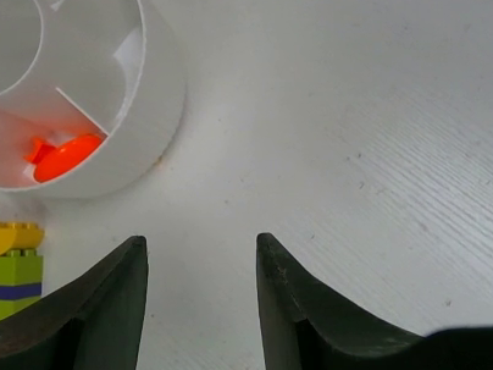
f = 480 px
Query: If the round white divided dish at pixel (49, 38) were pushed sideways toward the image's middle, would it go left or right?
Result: right
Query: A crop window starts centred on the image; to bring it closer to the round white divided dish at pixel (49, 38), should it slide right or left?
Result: left
